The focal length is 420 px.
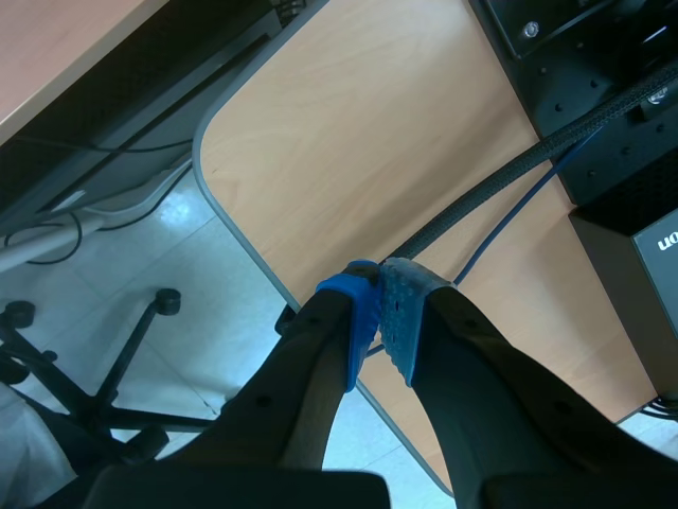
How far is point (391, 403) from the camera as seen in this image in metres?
0.385

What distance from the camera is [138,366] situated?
1.162 metres

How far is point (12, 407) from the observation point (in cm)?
63.2

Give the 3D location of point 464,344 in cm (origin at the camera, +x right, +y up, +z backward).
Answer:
(2.4, -1.6, -8.3)

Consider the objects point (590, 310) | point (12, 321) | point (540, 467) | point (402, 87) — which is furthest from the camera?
point (12, 321)

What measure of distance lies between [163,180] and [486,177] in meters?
0.876

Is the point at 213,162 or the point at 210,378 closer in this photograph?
the point at 213,162

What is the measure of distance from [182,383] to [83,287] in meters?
0.372

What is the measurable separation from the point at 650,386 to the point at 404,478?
3.559 feet

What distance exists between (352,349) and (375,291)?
19 millimetres

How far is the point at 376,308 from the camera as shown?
0.406ft

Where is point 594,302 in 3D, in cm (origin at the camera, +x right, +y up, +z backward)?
(22.8, -3.6, -37.3)

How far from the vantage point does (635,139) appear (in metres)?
0.324

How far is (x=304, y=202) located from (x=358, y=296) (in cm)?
23.5

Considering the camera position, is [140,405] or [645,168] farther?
[140,405]

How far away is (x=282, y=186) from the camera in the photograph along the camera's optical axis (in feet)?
1.070

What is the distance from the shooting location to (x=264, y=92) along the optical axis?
0.997 ft

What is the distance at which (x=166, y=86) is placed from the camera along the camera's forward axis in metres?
0.467

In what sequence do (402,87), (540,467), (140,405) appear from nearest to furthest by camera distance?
1. (540,467)
2. (402,87)
3. (140,405)

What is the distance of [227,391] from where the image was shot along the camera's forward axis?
1.204m

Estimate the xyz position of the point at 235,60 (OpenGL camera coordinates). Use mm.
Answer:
(-136, 256, -525)

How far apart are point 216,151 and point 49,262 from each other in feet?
3.245

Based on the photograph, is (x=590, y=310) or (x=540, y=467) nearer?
(x=540, y=467)
